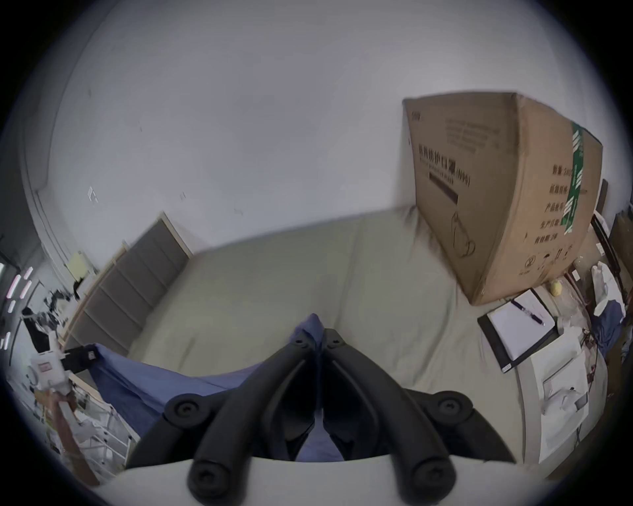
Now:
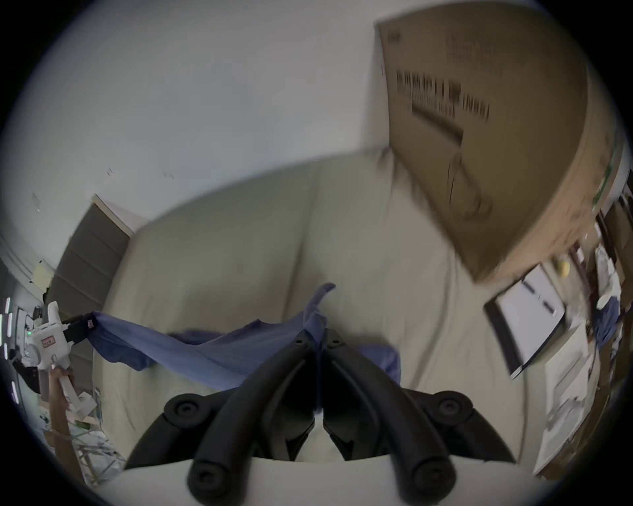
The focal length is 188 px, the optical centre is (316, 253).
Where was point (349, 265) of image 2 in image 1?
[381, 289]
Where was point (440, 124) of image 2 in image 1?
[446, 191]
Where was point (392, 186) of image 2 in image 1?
[415, 237]
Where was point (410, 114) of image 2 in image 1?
[428, 178]
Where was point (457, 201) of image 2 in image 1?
[457, 246]
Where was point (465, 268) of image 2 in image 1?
[463, 293]
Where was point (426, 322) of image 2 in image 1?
[432, 325]
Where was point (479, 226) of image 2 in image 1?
[469, 261]
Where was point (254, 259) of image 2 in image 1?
[314, 282]
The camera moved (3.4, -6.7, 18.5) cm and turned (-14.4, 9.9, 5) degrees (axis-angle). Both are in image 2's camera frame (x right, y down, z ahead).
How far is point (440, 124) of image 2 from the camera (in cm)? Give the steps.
In image 1: (446, 191)
Lens distortion: too large to triangulate
Depth ~ 27.3 cm
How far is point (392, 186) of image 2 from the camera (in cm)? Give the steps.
In image 1: (415, 237)
Lens distortion: too large to triangulate
Depth ~ 46.8 cm
